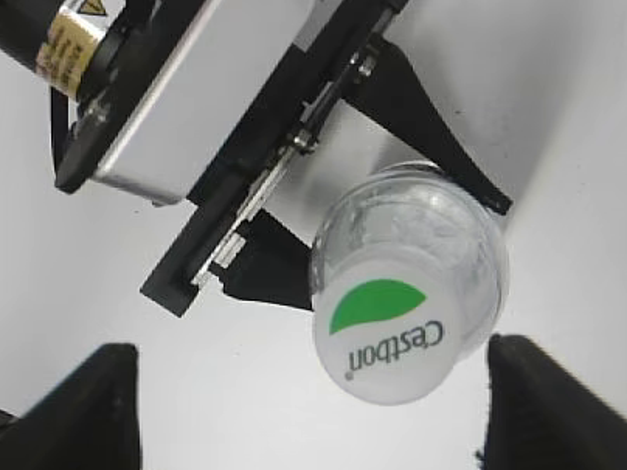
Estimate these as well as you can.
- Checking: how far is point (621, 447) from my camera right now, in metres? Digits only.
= 0.085
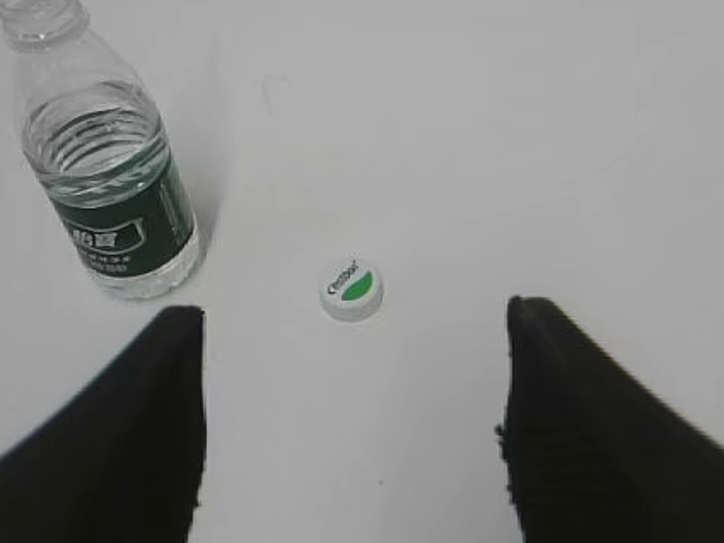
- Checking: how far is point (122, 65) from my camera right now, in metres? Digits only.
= 0.343
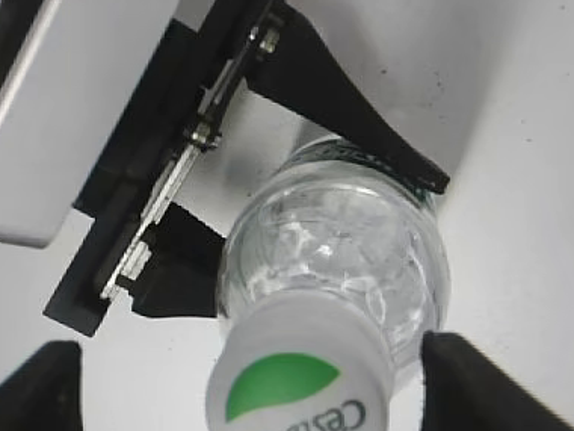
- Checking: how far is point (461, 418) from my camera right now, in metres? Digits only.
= 0.099
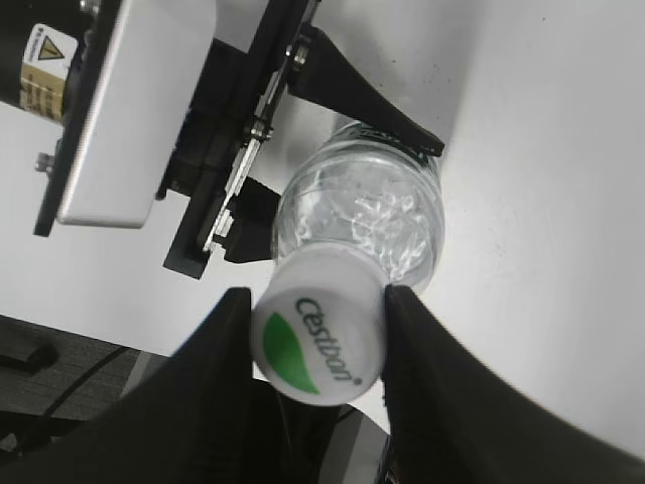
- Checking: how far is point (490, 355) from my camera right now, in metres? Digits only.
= 0.298
